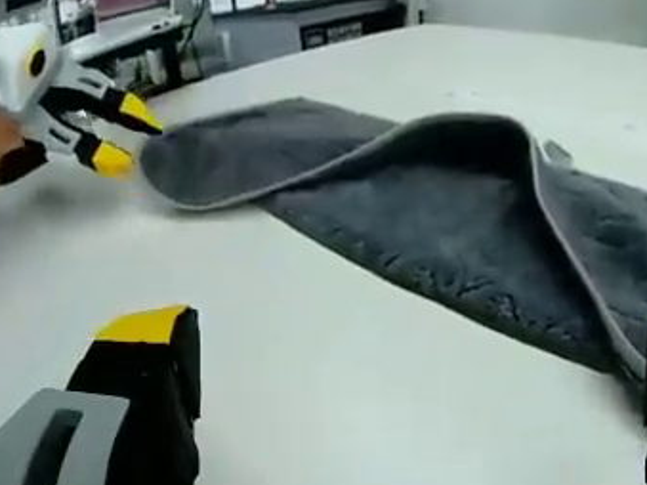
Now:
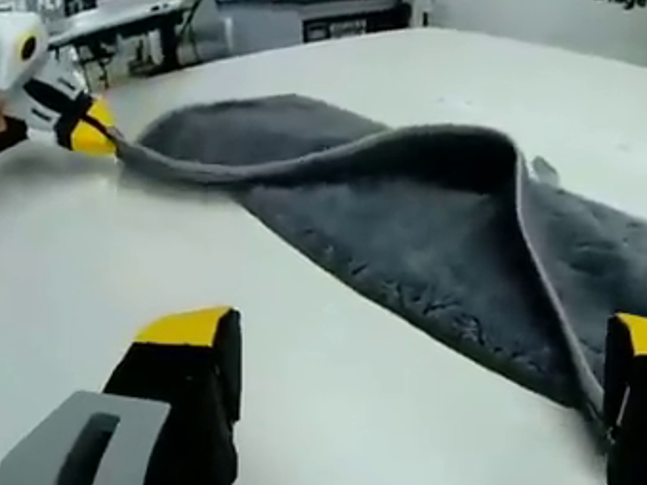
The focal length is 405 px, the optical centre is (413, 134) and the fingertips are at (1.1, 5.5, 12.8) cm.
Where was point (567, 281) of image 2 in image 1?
[593, 255]
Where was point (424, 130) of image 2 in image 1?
[439, 120]
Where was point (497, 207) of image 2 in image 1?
[517, 192]
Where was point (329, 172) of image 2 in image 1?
[349, 171]
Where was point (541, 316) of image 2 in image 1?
[571, 288]
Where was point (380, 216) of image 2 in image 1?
[405, 208]
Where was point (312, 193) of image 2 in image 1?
[334, 193]
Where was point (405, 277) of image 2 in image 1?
[438, 264]
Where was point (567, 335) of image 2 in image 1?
[597, 304]
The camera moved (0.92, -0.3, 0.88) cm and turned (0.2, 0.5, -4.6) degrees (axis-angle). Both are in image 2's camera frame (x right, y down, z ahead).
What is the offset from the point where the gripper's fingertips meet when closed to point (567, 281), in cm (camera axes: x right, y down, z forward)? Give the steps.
Same point in image 1: (593, 255)
Lens distortion: significant, but it mostly cancels in the depth
Corrected for the turn = (593, 255) rotated by (-0.2, -0.5, 4.6) degrees = (579, 270)
Parallax in x = 579 − 567 = 12 px
Pixels from centre = 579 − 413 = 166 px
Depth = (focal length × move right − pixels from centre × move ahead) / parallax = (405 × 0.92 − 166 × 0.88) / 12 = (372.6 − 146.08) / 12 = 226.52 / 12 = 18.9 cm
Right of the camera ≈ 8.0 cm
Down from the camera ≈ 7.6 cm
From the fingertips = (right, down, depth) − fingertips = (8.0, 7.6, 18.9) − (1.1, 5.5, 12.8) = (6.9, 2.1, 6.1) cm
Between the fingers? no
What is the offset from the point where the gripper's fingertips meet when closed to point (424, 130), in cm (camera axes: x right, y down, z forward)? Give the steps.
Same point in image 1: (439, 120)
Lens distortion: small
Corrected for the turn = (439, 120) rotated by (-0.2, -0.5, 4.6) degrees = (436, 123)
Parallax in x = 436 − 424 = 12 px
Pixels from centre = 436 − 413 = 23 px
Depth = (focal length × move right − pixels from centre × move ahead) / parallax = (405 × 0.92 − 23 × 0.88) / 12 = (372.6 − 20.24) / 12 = 352.36 / 12 = 29.4 cm
Right of the camera = (x − centre x) × depth / focal length = (424 − 413) × 29.4 / 405 = 0.8 cm
Down from the camera = (y − centre y) × depth / focal length = (130 − 134) × 29.4 / 405 = -0.3 cm
From the fingertips = (right, down, depth) − fingertips = (0.8, -0.3, 29.4) − (1.1, 5.5, 12.8) = (-0.3, -5.8, 16.6) cm
Between the fingers? no
